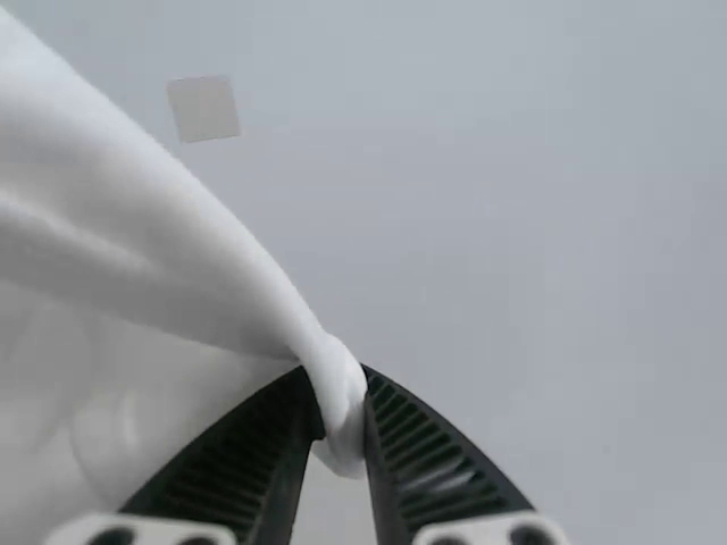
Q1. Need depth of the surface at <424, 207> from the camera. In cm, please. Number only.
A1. 31.8

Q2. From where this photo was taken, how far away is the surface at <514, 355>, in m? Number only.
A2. 0.338

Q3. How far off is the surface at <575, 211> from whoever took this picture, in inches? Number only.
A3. 12.9

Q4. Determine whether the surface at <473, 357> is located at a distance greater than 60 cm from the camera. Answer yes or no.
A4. no

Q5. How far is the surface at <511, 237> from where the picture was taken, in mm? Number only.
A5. 326

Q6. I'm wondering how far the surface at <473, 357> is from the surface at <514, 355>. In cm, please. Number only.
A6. 2.8

